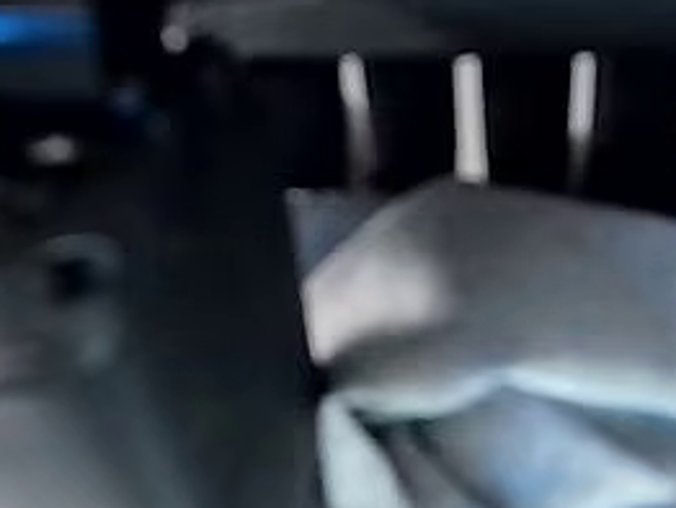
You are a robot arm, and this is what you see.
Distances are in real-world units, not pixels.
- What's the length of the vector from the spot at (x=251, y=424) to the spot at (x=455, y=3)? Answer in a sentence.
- Between the spot at (x=251, y=424) and the spot at (x=455, y=3), the distance is 43 millimeters.
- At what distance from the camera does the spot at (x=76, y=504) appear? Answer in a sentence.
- The distance from the camera to the spot at (x=76, y=504) is 71 millimeters.
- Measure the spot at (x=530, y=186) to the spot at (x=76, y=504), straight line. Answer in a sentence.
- Between the spot at (x=530, y=186) and the spot at (x=76, y=504), the distance is 65 millimeters.
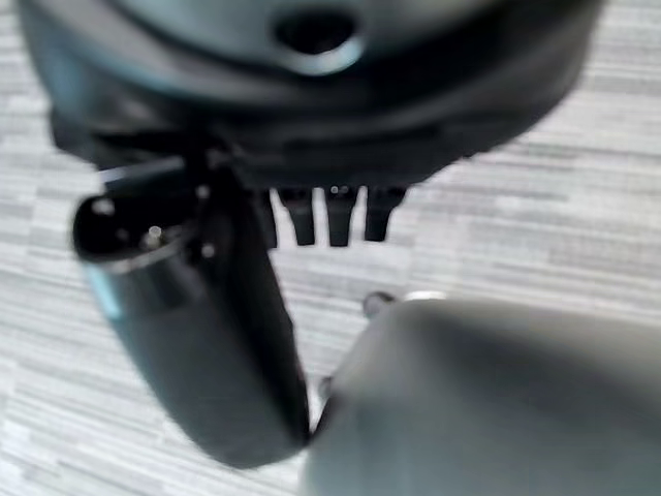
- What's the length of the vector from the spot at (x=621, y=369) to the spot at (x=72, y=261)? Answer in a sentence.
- Between the spot at (x=621, y=369) and the spot at (x=72, y=261), the distance is 930 millimeters.
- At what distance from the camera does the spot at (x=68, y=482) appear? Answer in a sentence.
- The distance from the camera to the spot at (x=68, y=482) is 704 millimeters.
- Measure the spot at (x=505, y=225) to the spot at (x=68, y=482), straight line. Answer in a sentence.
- Between the spot at (x=505, y=225) and the spot at (x=68, y=482), the distance is 1076 millimeters.
